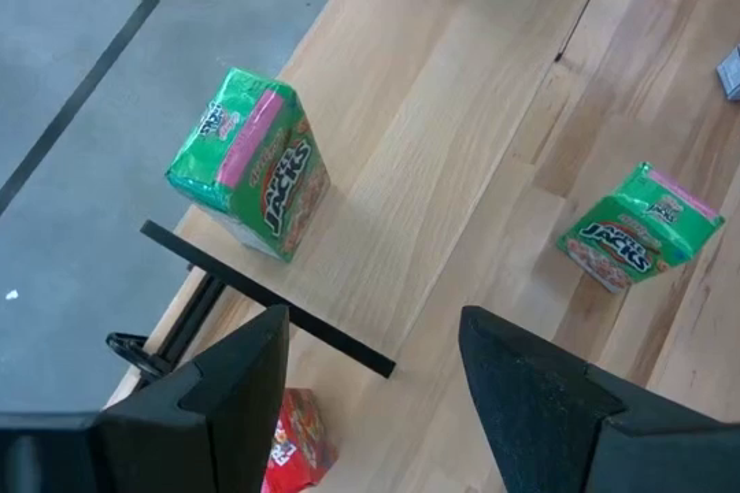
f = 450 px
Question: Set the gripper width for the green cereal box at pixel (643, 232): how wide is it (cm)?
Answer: 7.3 centimeters.

